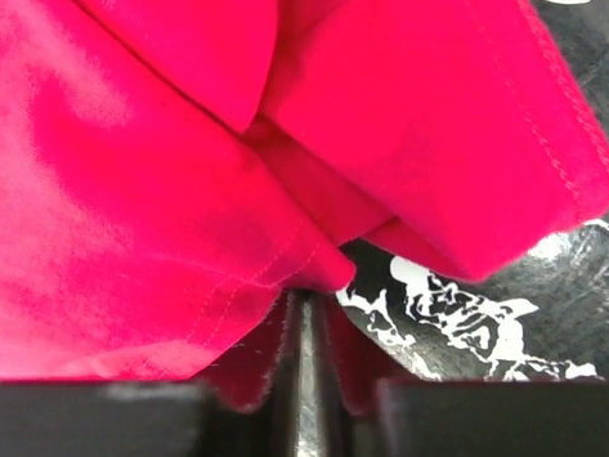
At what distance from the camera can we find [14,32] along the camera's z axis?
3.88 inches

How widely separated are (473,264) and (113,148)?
80mm

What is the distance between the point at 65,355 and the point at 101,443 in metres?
0.119

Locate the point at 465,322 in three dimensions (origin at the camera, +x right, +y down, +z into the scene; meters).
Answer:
(0.047, 0.027, 0.146)

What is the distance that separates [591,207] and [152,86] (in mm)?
90

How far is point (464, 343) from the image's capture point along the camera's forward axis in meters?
0.148

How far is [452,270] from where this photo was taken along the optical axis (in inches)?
4.57

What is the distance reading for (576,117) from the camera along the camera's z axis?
0.288 feet

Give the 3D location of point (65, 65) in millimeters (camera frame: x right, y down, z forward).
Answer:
(-47, -32, 99)

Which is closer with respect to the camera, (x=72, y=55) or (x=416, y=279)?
(x=72, y=55)

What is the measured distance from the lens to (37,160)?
110 mm

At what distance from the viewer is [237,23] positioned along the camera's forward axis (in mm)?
98

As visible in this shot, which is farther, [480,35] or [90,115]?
[90,115]

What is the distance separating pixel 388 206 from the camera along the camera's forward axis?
0.346 feet

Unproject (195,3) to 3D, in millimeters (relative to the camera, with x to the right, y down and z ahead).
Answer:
(-21, -43, 96)

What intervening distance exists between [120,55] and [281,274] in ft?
0.199

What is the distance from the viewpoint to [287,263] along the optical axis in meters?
0.124

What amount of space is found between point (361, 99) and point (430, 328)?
3.14 inches

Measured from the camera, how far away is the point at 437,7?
0.271 feet

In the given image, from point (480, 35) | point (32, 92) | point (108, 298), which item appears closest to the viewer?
point (480, 35)

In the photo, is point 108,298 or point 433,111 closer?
point 433,111

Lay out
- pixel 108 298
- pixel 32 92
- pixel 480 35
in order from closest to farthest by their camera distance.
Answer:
pixel 480 35 → pixel 32 92 → pixel 108 298

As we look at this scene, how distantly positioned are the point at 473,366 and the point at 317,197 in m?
0.072
